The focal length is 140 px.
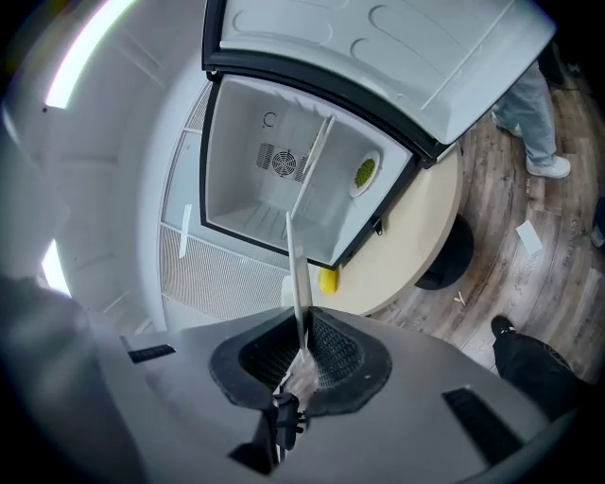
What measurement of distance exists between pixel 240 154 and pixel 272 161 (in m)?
0.109

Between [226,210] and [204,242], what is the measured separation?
132.0cm

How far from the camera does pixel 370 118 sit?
0.180m

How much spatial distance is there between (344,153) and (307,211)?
9.81 inches

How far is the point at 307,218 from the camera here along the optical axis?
1.887 ft

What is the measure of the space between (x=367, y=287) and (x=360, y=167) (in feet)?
1.153

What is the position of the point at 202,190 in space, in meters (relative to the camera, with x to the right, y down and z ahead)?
(-0.261, -0.124, 0.317)

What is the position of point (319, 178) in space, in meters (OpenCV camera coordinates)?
(0.058, -0.210, 0.476)

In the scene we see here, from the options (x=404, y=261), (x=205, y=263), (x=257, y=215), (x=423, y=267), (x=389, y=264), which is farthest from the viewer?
(x=205, y=263)

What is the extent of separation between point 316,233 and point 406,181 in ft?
1.101

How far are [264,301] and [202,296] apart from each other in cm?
85.8

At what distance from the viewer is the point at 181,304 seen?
5.332ft

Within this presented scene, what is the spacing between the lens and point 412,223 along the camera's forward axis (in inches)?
9.79

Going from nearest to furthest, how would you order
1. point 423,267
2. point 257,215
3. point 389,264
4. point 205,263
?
point 423,267 < point 389,264 < point 257,215 < point 205,263

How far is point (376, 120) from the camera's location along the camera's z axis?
0.177 metres

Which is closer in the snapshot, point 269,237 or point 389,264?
point 389,264

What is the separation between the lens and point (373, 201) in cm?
32.3

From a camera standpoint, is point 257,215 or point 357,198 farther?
point 257,215

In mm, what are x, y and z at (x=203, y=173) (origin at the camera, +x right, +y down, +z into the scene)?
(-242, -157, 288)

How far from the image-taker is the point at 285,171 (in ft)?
1.521

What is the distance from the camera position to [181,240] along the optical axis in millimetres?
1402

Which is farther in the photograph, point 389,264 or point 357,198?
point 357,198

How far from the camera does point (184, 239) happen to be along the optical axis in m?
1.401
